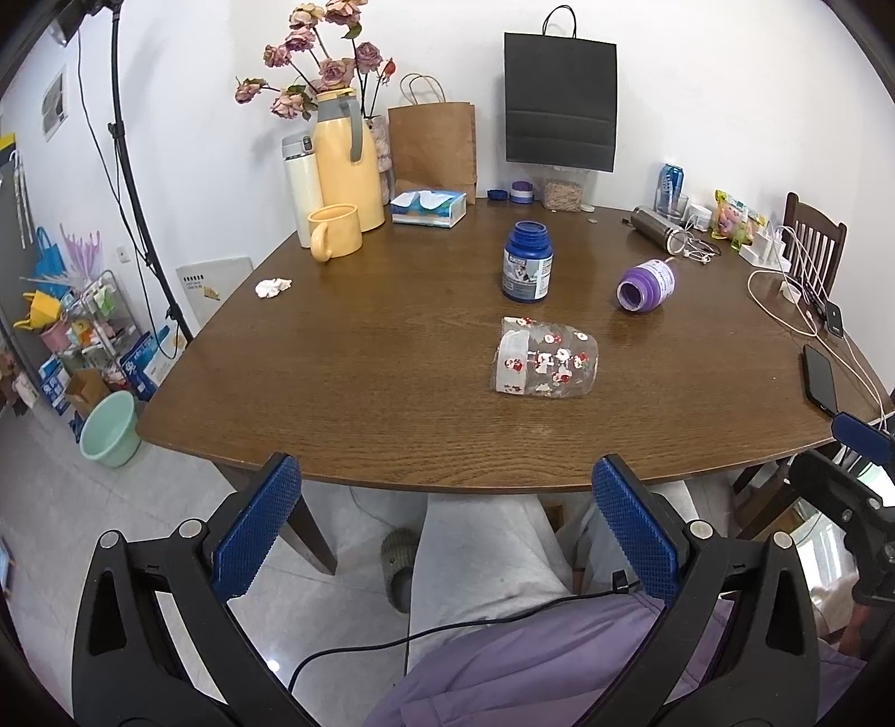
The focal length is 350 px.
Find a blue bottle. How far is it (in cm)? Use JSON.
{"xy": [526, 253], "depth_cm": 40.3}
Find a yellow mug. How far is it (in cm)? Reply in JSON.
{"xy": [337, 223], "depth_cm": 54.0}
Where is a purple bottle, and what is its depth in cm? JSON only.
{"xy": [648, 283], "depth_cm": 38.7}
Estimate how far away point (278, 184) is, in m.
0.840
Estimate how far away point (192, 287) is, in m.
1.090
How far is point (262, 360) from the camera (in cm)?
37.9
